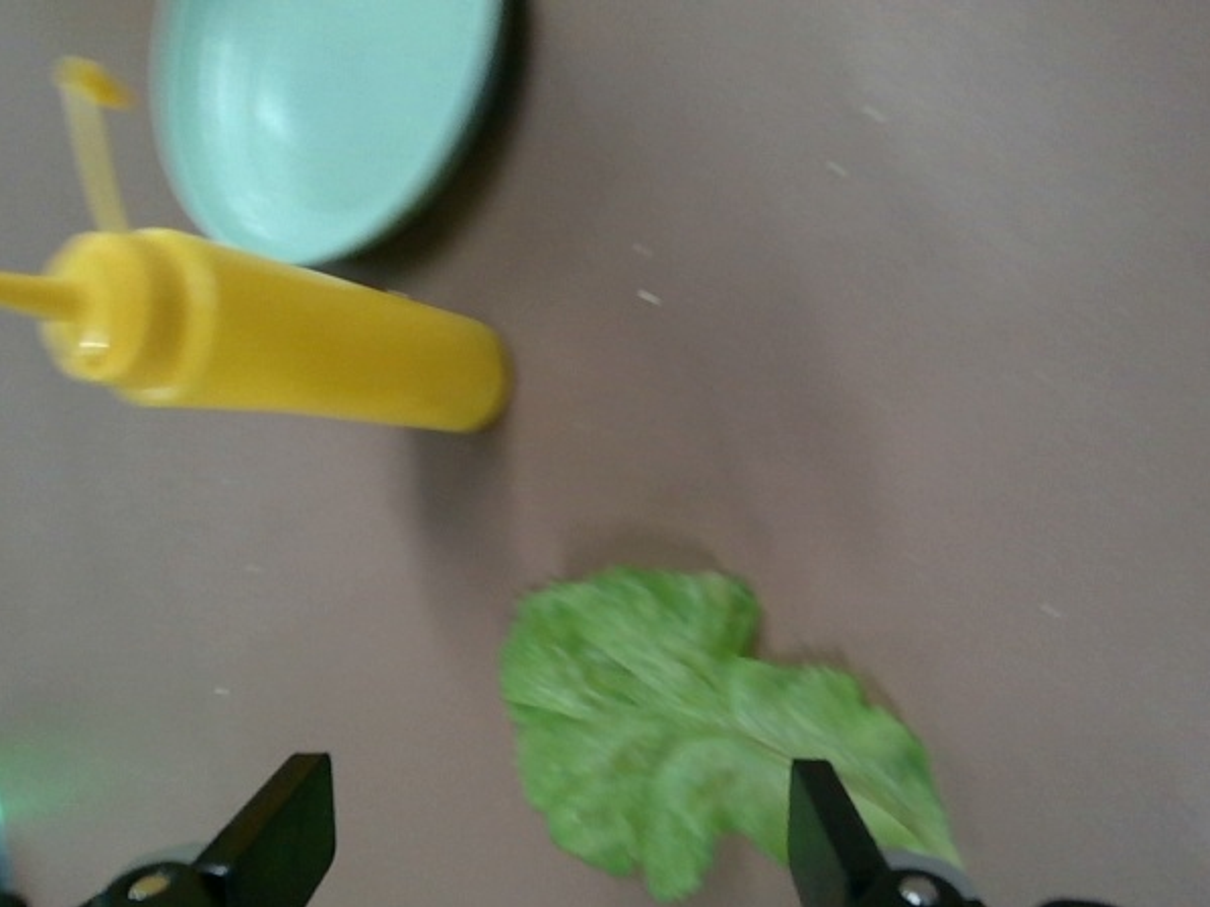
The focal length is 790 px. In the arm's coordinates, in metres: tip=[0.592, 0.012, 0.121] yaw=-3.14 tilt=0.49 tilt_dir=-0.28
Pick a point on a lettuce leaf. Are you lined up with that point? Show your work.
Lettuce leaf: pixel (662, 739)
Spot straight below the gripper: (740, 669)
Error right in the image ≈ -0.028 m
Error up in the image ≈ -0.027 m
Image right, in the arm's axes = (cos(yaw), sin(yaw)) = (cos(-3.14), sin(-3.14)) = (-1.000, -0.002)
Image up, in the arm's axes = (-sin(yaw), cos(yaw)) = (0.002, -1.000)
Move = error right * image right + error up * image up = -0.028 * (-1.000, -0.002) + (-0.027) * (0.002, -1.000) = (0.028, 0.027) m
New position = tip + move = (0.592, 0.012) + (0.028, 0.027) = (0.620, 0.039) m
Length of the move = sqrt(0.028^2 + 0.027^2) = 0.039 m
Lined up (within 0.02 m)? 0.039 >= 0.02, so no
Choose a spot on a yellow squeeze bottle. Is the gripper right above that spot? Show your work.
Yellow squeeze bottle: pixel (161, 315)
Spot straight below the gripper: (740, 669)
Error right in the image ≈ -0.102 m
Error up in the image ≈ 0.105 m
Image right, in the arm's axes = (cos(yaw), sin(yaw)) = (cos(-3.14), sin(-3.14)) = (-1.000, -0.002)
Image up, in the arm's axes = (-sin(yaw), cos(yaw)) = (0.002, -1.000)
Move = error right * image right + error up * image up = -0.102 * (-1.000, -0.002) + 0.105 * (0.002, -1.000) = (0.102, -0.105) m
New position = tip + move = (0.592, 0.012) + (0.102, -0.105) = (0.694, -0.093) m
Length of the move = sqrt(0.102^2 + (-0.105)^2) = 0.146 m
Lined up (within 0.02 m)? 0.146 >= 0.02, so no
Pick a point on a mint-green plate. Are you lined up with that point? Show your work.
Mint-green plate: pixel (315, 120)
Spot straight below the gripper: (740, 669)
Error right in the image ≈ -0.199 m
Error up in the image ≈ 0.234 m
Image right, in the arm's axes = (cos(yaw), sin(yaw)) = (cos(-3.14), sin(-3.14)) = (-1.000, -0.002)
Image up, in the arm's axes = (-sin(yaw), cos(yaw)) = (0.002, -1.000)
Move = error right * image right + error up * image up = -0.199 * (-1.000, -0.002) + 0.234 * (0.002, -1.000) = (0.199, -0.234) m
New position = tip + move = (0.592, 0.012) + (0.199, -0.234) = (0.791, -0.222) m
Length of the move = sqrt(0.199^2 + (-0.234)^2) = 0.307 m
Lined up (within 0.02 m)? 0.307 >= 0.02, so no
